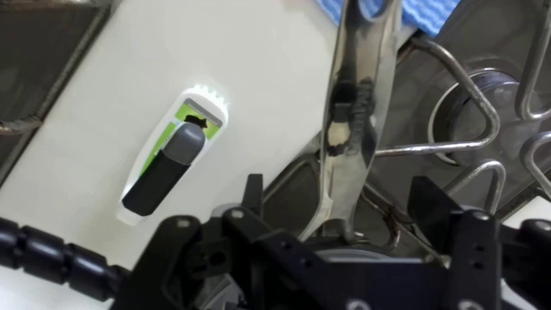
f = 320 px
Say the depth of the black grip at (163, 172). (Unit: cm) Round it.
approximately 19 centimetres

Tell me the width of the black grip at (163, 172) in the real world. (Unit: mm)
approximately 20 millimetres

